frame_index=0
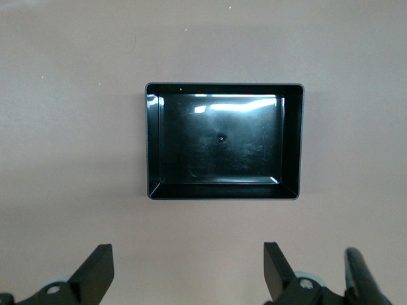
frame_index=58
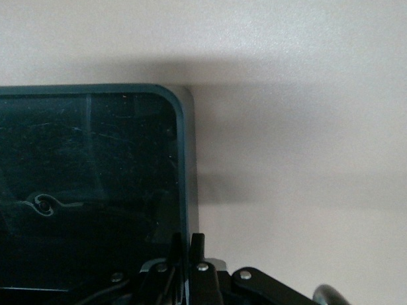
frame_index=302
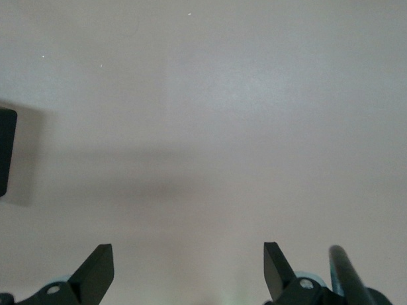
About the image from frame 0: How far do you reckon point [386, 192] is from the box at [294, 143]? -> 29.1 centimetres
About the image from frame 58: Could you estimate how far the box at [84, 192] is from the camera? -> 24.1 centimetres
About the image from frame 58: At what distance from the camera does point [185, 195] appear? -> 14.0 centimetres
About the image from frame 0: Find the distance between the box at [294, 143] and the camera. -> 57.3 centimetres
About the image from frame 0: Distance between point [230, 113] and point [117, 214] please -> 38.3 centimetres
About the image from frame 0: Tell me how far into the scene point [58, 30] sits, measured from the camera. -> 60.6 centimetres
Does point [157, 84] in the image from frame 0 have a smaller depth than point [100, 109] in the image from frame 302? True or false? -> true
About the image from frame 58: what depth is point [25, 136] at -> 22.6 centimetres
